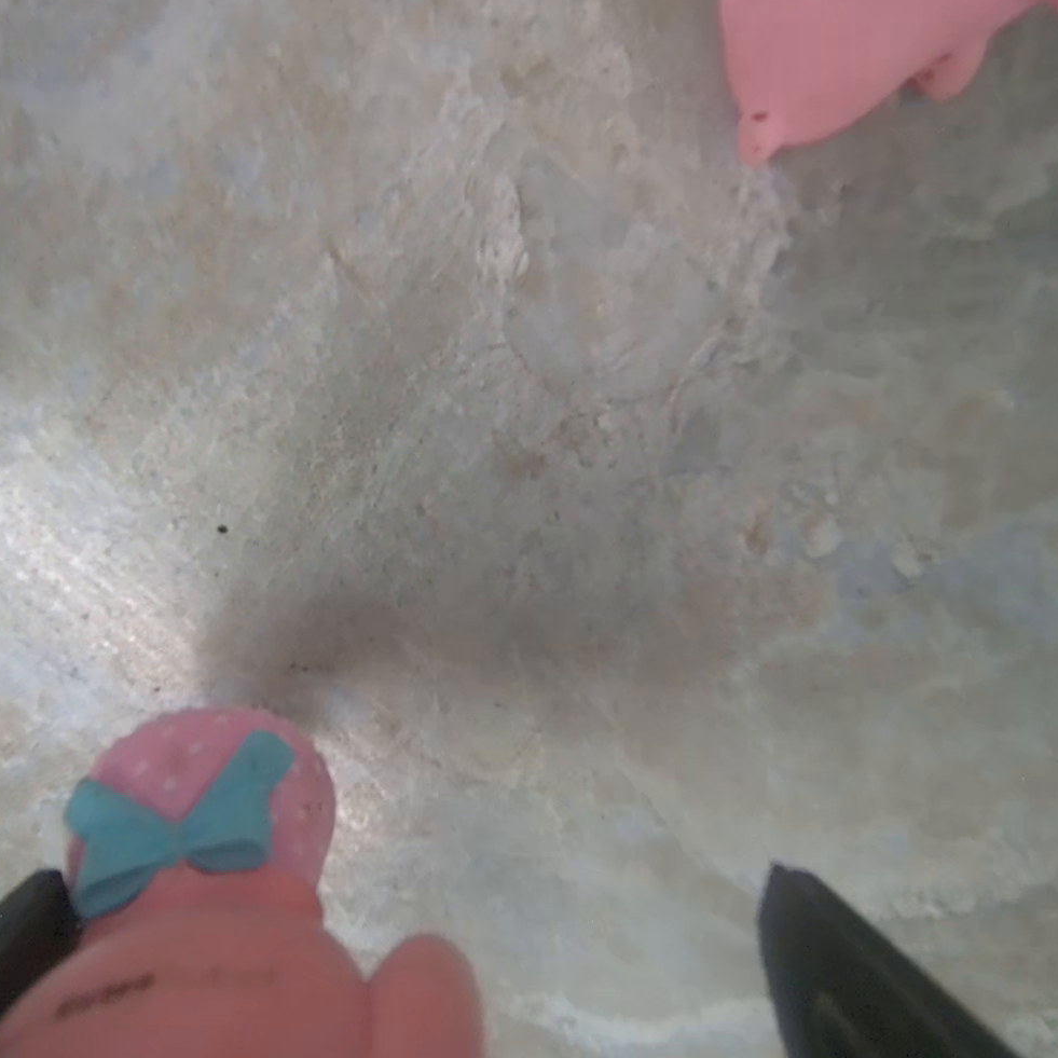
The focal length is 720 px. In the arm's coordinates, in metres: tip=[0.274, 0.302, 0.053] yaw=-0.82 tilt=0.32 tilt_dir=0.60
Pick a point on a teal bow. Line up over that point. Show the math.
Teal bow: pixel (237, 826)
Going straight down, the gripper lands at: (434, 911)
Offset right in the image ~ -0.024 m
Offset up in the image ~ 0.014 m
Image right, in the arm's axes = (cos(yaw), sin(yaw)) = (cos(-0.82), sin(-0.82)) = (0.682, -0.731)
Image up, in the arm's axes = (-sin(yaw), cos(yaw)) = (0.731, 0.682)
Move = offset right * image right + offset up * image up = -0.024 * (0.682, -0.731) + 0.014 * (0.731, 0.682) = (-0.006, 0.027) m
Goal = tip + move = (0.274, 0.302) + (-0.006, 0.027) = (0.268, 0.329) m
Length of the move = sqrt((-0.006)**2 + 0.027**2) = 0.028 m
Lined up already (within 0.02 m)? 0.028 >= 0.02, so no
